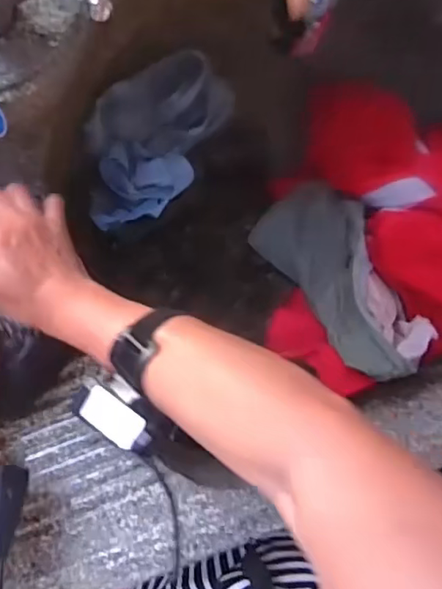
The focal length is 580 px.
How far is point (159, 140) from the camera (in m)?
0.588
